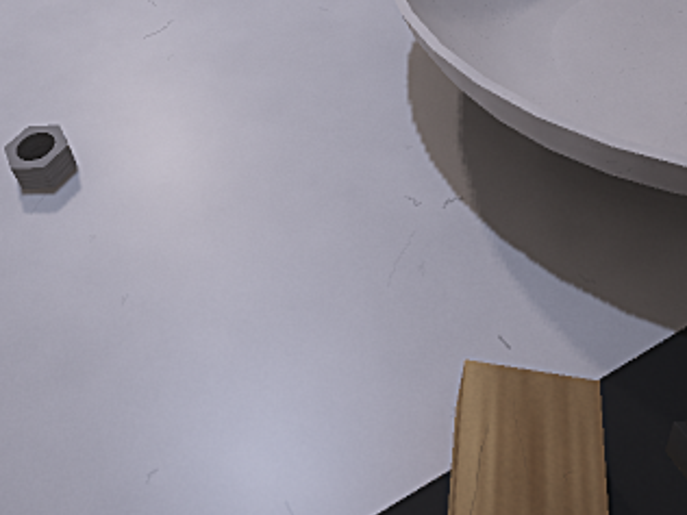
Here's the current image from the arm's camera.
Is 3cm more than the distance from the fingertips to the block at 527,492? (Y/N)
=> N
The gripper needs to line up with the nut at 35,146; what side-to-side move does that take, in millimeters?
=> Lining my fingers up with the nut at 35,146 takes a sideways move of 83mm left.
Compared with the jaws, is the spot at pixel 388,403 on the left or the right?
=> Aligning the TCP with the spot at pixel 388,403 requires a shift to the right.
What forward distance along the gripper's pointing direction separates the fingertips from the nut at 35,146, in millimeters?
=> Projected onto the approach axis, the distance from the fingertips to the nut at 35,146 comes to 141mm.
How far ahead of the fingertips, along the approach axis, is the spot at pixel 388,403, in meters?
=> The forward distance from the fingertips along the gripper's axis to the spot at pixel 388,403 is 0.053m.
